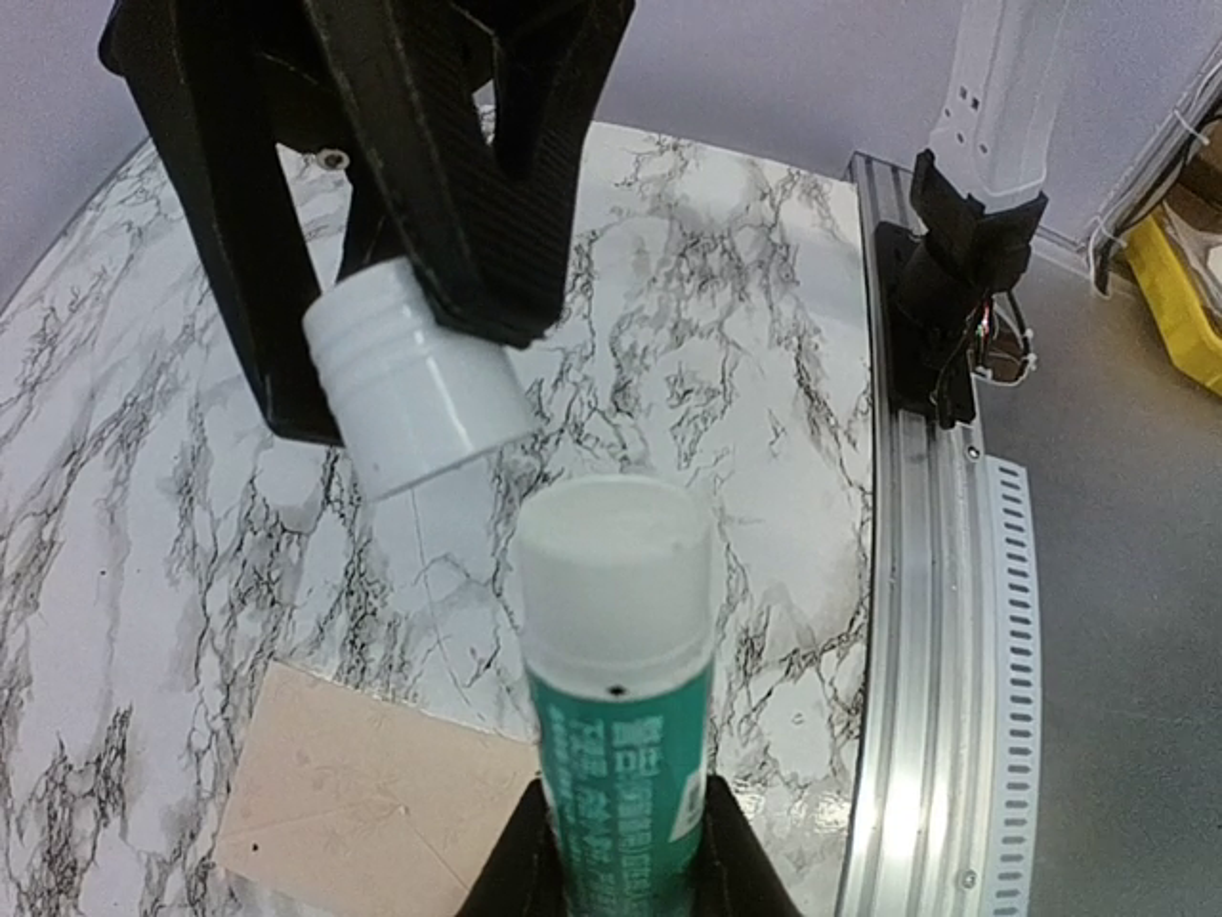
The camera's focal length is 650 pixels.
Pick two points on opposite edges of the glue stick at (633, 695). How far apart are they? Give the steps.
Actual span ≈ 1.6 cm
Edge pixels: (532, 698), (708, 694)
Apparent span = √((708 − 532)² + (698 − 694)²) = 176 px
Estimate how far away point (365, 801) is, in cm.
26.1
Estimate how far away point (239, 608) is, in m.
0.297
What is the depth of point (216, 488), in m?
0.326
